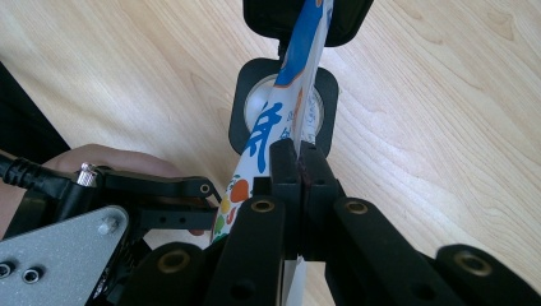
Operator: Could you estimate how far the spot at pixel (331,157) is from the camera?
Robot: 280 millimetres
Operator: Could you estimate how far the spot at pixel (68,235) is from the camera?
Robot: 93 millimetres
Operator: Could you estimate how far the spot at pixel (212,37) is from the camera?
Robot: 282 millimetres
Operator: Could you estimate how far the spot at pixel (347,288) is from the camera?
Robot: 67 millimetres
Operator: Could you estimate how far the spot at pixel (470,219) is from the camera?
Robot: 281 millimetres
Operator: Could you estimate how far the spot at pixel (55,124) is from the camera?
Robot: 273 millimetres
